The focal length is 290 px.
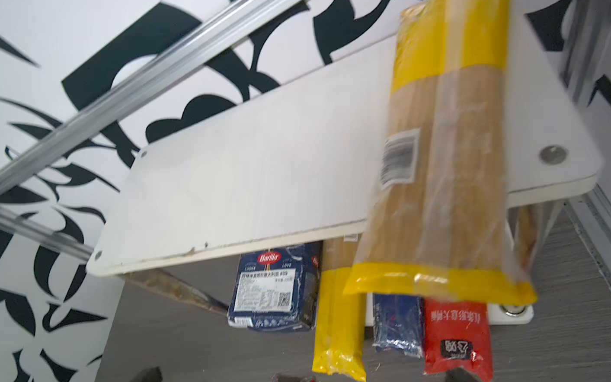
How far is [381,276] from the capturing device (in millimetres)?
154

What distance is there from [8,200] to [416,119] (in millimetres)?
941

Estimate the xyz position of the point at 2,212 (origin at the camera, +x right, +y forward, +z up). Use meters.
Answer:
(-0.760, 0.723, -0.052)

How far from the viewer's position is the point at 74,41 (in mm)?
434

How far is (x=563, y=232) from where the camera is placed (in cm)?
44.6

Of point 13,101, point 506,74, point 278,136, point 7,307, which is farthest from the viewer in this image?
point 7,307

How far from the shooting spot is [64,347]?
766 millimetres

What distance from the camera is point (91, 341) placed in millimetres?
825

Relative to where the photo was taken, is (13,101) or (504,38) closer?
(504,38)

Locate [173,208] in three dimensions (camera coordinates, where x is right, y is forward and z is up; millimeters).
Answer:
(-154, 339, -21)

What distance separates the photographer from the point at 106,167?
0.63 meters

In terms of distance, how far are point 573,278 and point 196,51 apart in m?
0.61

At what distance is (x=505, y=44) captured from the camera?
0.684 ft

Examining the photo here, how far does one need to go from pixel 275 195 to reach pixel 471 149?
16.3 centimetres

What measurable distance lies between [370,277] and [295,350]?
45.5cm

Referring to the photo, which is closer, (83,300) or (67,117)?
(67,117)

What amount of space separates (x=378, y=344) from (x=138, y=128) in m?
0.54

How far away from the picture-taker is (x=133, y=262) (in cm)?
32.1

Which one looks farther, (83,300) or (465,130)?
(83,300)

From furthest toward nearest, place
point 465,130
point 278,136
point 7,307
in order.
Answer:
1. point 7,307
2. point 278,136
3. point 465,130

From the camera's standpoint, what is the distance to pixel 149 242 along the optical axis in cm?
32.4

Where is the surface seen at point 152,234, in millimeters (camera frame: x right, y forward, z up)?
(-176, 331, -48)

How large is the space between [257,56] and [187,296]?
37.0 cm
